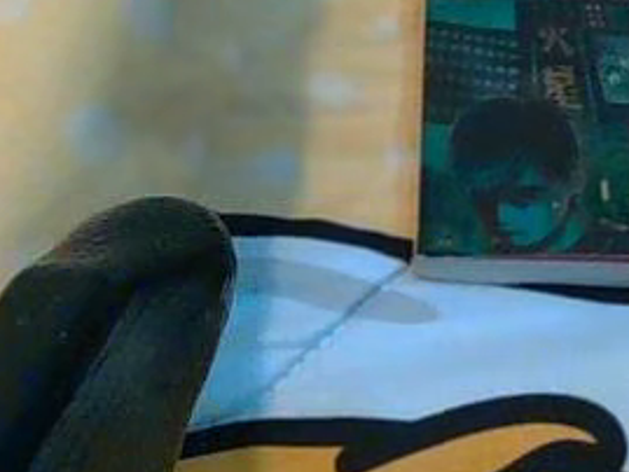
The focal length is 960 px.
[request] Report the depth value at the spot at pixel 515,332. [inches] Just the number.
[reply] 7.9
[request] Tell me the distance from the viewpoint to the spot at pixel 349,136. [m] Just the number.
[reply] 0.227
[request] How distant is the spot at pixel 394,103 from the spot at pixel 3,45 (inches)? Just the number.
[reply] 3.6
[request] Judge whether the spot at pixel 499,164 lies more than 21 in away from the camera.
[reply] No.
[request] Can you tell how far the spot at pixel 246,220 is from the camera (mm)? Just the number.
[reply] 217
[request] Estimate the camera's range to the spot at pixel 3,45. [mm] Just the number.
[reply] 179
